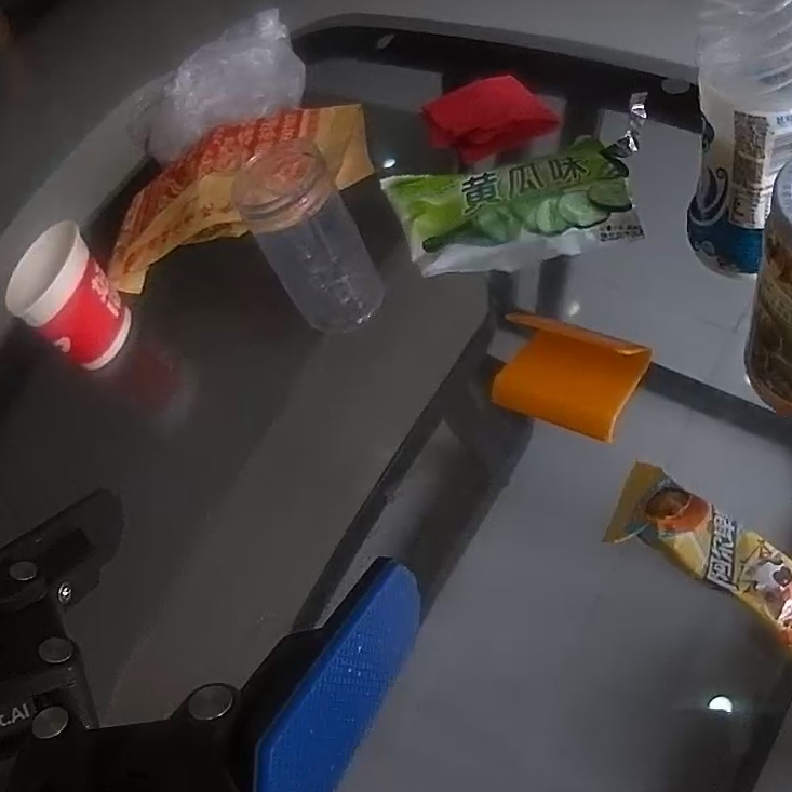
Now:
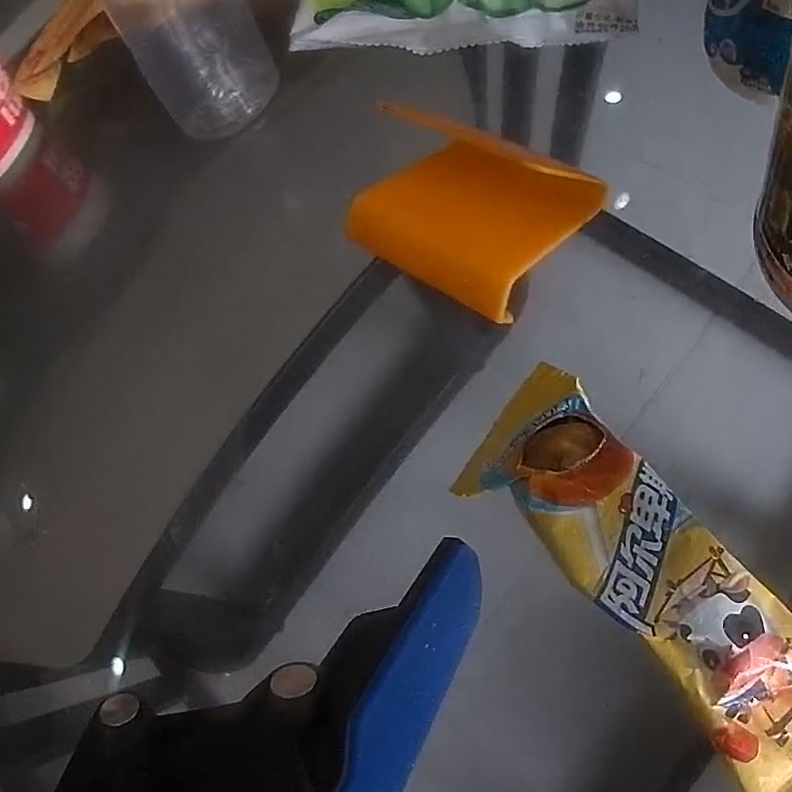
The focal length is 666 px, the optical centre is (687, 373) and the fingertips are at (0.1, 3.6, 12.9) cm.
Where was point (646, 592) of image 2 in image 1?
[730, 568]
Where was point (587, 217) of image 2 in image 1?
[642, 370]
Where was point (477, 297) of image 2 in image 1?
[594, 428]
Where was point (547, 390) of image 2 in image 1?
[647, 476]
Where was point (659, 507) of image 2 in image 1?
[728, 525]
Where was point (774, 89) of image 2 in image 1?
[741, 271]
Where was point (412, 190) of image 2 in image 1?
[530, 368]
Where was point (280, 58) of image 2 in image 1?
[384, 270]
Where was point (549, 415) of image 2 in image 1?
[654, 488]
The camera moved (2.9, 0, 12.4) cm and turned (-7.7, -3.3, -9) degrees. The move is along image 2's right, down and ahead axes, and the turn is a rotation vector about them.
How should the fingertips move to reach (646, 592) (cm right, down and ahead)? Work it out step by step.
In image 1: (730, 568)
Lens distortion: small
Without the rotation = (730, 568) rotated by (7.7, 3.3, 9) degrees = (743, 482)
Disparity in y = 482 - 592 = -110 px
Pixels from centre = 482 - 373 = 109 px
Depth = (focal length * move down - pixels from centre * move ahead) / disparity = (666 * 0 - 109 * 12.4) / (-110) = (0 - 1351.6) / (-110) = -1351.6 / (-110) = 12.3 cm
Right of the camera ~ -0.8 cm
Down from the camera ~ 4.2 cm
Offset = (right, down, depth) - fingertips = (-0.8, 4.2, 12.3) - (0.1, 3.6, 12.9) = (-0.9, 0.6, -0.6) cm
Would closing now pinch that exact spot? yes
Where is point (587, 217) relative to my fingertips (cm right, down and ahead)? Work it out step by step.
In image 1: (642, 370)
Lens distortion: small
Without the rotation = (642, 370) rotated by (7.7, 3.3, 9) degrees = (688, 276)
Disparity in x = 688 - 587 = 101 px
Pixels from centre = 688 - 687 = 1 px
Depth = (focal length * move right - pixels from centre * move ahead) / disparity = (666 * 2.9 - 1 * 12.4) / 101 = (1931.4 - 12.4) / 101 = 1919 / 101 = 19.0 cm
Right of the camera ~ -2.9 cm
Down from the camera ~ -4.6 cm
Offset = (right, down, depth) - fingertips = (-2.9, -4.6, 19.0) - (0.1, 3.6, 12.9) = (-3.0, -8.2, 6.1) cm
Would closing now pinch that exact spot? no
